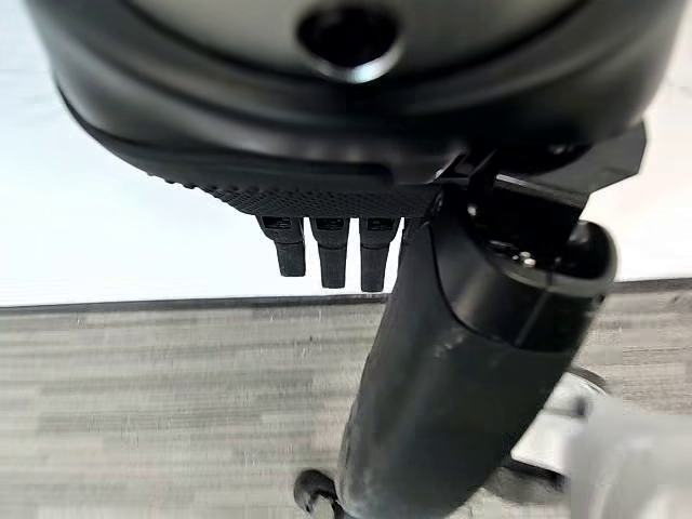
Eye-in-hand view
Of the spot at pixel (673, 334) and the spot at pixel (564, 334), the shallower in depth is the spot at pixel (564, 334).
The spot at pixel (17, 384) appears at a camera distance of sixty-eight centimetres.
Going straight from the spot at pixel (170, 181) to the spot at pixel (398, 476) covers nine centimetres.
The distance between the lens and the spot at pixel (398, 476) is eight centimetres.
